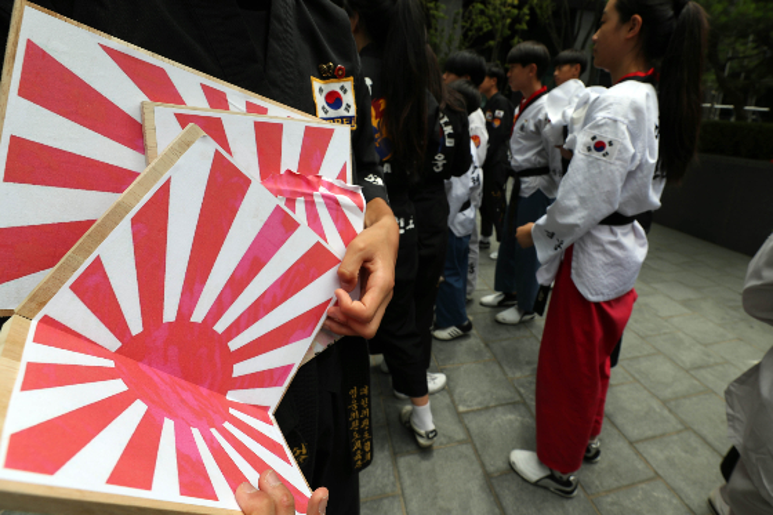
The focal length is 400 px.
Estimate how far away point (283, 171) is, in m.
0.606
